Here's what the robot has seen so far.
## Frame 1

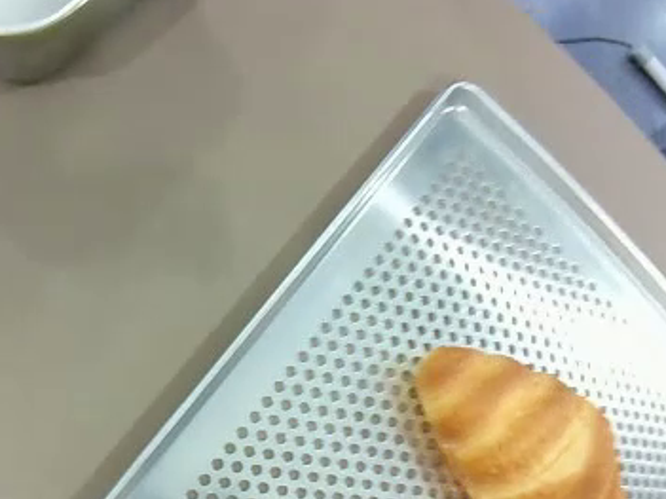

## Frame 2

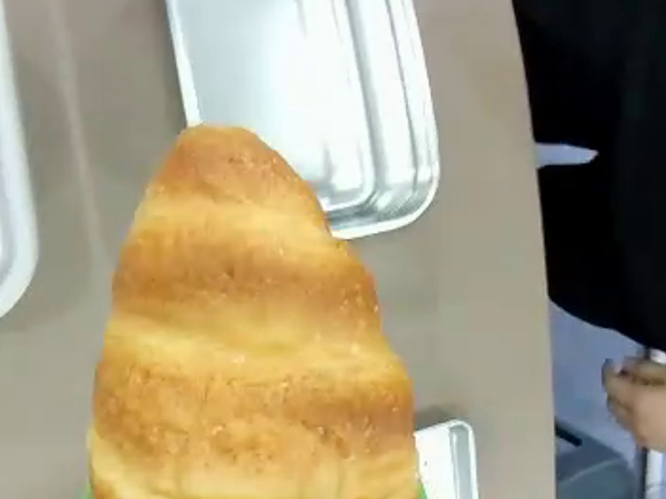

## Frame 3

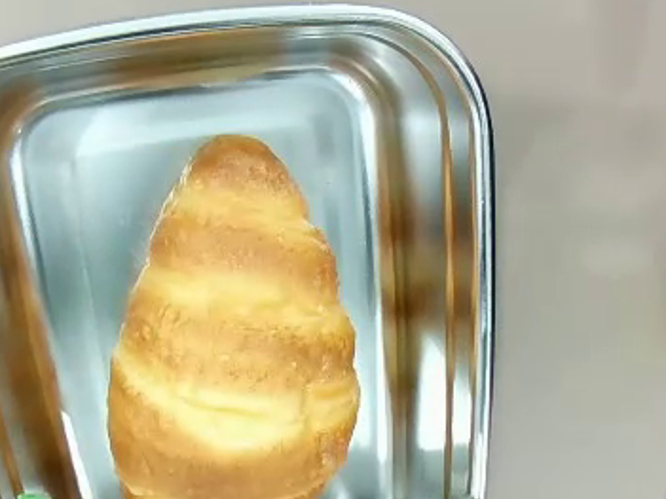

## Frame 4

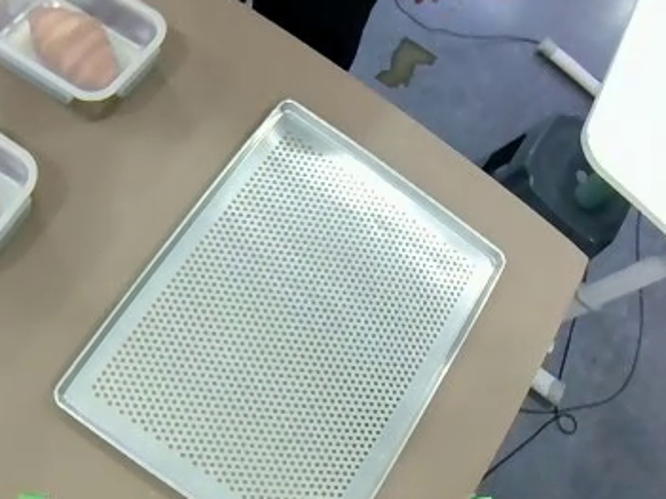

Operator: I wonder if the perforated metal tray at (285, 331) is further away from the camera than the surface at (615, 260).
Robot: no
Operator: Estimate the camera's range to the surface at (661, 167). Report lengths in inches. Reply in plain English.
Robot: Looks like 35.6 inches.
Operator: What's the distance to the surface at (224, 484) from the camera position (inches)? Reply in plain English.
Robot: The depth is 23.8 inches.
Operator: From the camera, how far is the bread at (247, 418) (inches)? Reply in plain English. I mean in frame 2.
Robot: 3.9 inches or so.
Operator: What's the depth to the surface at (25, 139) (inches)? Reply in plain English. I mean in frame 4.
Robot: About 25.9 inches from the camera.
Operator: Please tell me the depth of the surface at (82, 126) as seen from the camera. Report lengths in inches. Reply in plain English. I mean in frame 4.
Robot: The camera is 26.8 inches from the surface at (82, 126).
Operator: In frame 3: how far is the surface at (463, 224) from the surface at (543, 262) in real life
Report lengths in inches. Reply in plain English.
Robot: Looks like 2.9 inches.
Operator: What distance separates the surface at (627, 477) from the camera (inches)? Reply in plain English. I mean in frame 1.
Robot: Estimated at 12.7 inches.
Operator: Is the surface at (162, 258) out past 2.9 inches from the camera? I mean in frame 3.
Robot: yes
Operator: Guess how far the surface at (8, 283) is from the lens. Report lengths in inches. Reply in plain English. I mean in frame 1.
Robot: 10.0 inches from the camera.
